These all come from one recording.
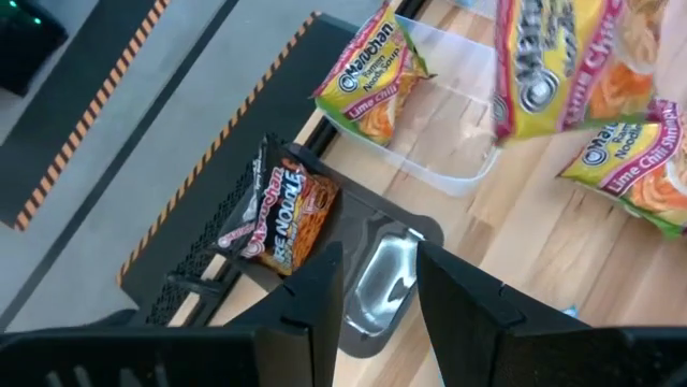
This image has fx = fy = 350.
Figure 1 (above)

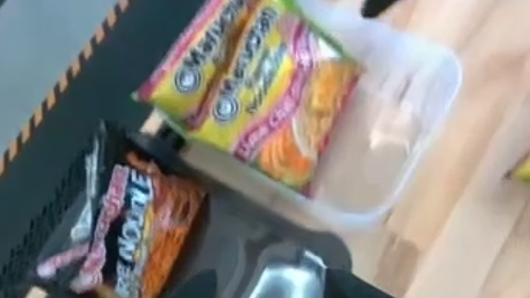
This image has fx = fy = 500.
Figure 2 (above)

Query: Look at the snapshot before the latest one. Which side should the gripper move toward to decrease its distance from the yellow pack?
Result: right
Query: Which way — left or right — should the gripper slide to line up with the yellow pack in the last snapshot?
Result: left
